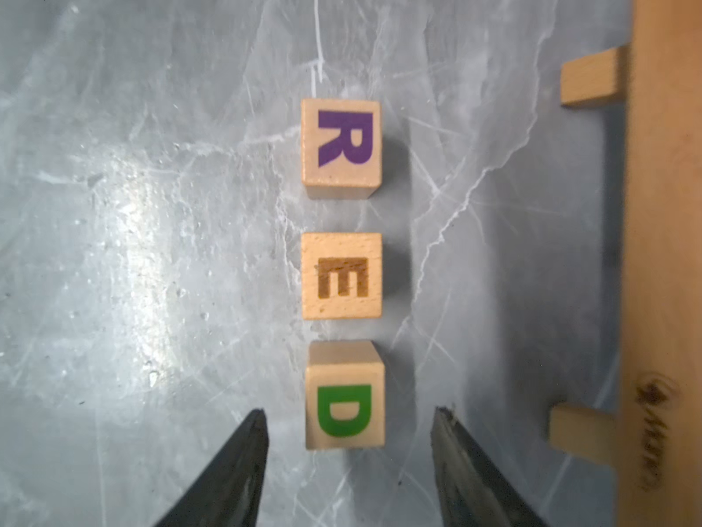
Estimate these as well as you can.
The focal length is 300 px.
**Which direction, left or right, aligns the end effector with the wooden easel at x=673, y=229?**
right

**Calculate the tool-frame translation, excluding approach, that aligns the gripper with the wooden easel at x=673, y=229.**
right 10.4 cm and up 5.4 cm

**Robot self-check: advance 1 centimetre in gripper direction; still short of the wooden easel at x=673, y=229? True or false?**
true

